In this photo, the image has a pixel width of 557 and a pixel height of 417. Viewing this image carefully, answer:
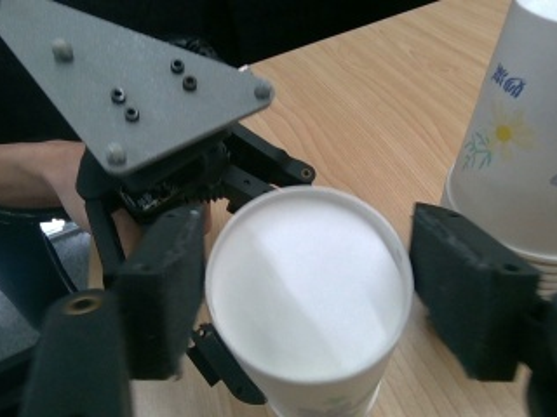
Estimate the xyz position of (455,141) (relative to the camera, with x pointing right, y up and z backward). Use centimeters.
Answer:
(15.5, 5.9, -33.3)

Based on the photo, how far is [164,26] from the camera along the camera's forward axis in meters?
1.113

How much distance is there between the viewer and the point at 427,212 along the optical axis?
9.4 centimetres

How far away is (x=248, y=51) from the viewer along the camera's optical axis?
4.139 ft

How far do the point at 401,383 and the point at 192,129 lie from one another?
17.6 cm

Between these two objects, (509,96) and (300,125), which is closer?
(509,96)

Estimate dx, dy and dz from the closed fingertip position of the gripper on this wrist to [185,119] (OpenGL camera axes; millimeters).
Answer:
(-40, 38, -19)

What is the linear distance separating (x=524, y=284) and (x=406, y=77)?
0.396 metres

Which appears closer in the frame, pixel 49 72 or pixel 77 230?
pixel 49 72

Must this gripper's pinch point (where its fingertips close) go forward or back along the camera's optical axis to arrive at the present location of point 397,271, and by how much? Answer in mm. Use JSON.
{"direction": "back", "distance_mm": 24}

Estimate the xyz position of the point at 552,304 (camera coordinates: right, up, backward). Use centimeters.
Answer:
(4.8, -1.7, -6.6)

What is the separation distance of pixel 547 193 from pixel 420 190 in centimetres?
18.2

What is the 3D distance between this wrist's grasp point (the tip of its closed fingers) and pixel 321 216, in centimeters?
1.6

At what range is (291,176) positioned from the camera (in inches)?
7.28

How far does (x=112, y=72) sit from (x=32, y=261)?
1.374ft

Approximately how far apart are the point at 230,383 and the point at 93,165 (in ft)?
0.354

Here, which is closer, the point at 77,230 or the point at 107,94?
the point at 107,94

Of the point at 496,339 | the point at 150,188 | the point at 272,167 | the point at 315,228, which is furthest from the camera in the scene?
the point at 272,167

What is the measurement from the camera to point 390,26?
50.7 cm

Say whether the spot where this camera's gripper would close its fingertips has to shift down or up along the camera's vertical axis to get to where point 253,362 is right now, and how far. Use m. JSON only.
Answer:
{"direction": "down", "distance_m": 0.026}

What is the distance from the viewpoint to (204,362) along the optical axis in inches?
6.01

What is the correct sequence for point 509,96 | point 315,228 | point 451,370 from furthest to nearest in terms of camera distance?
point 451,370 → point 509,96 → point 315,228

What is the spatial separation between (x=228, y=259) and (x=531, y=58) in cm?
10.3

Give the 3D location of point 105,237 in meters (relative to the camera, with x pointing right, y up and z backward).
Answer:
(-0.072, -0.012, -0.156)

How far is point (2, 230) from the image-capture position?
409mm

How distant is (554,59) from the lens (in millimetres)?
103

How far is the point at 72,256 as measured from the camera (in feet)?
4.034
